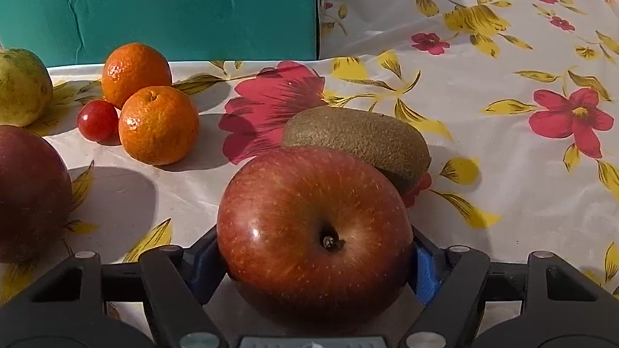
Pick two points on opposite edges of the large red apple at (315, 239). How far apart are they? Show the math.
Actual size: about 5.6 cm
Opposite edges: (218, 239), (412, 239)
Size in pixels = 412 - 218 = 194 px
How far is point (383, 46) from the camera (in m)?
0.276
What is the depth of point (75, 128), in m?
0.222
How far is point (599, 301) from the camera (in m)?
0.057
